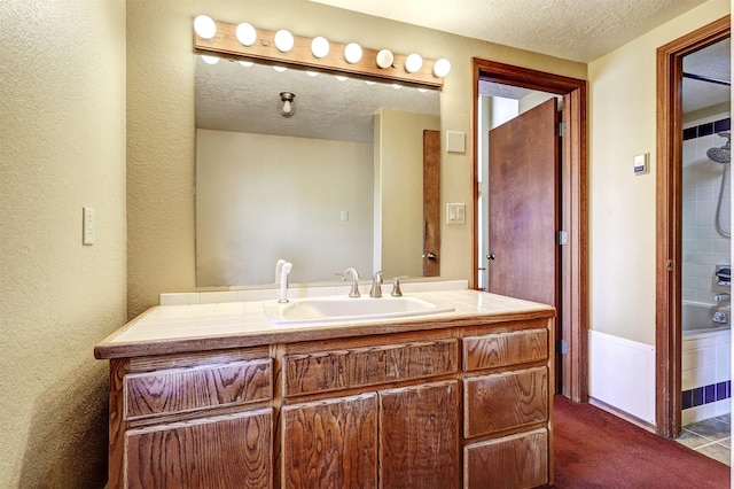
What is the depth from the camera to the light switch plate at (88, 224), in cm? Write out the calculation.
Edge pixels: (88, 207), (88, 245)
True size parallel to the image plane ~ 12.5 cm
Apparent size = 245 - 207 = 38 px
Focal length ~ 360 px
Distance = focal length * true size / apparent size = 360 * 12.5 / 38 = 118.4 cm
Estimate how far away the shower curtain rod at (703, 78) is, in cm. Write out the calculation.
Edge pixels: (682, 74), (730, 84)
True size parallel to the image plane ~ 35.2 cm
Apparent size = sqrt((730 - 682)**2 + (84 - 74)**2) = 49 px
Distance = focal length * true size / apparent size = 360 * 35.2 / 49 = 258.6 cm
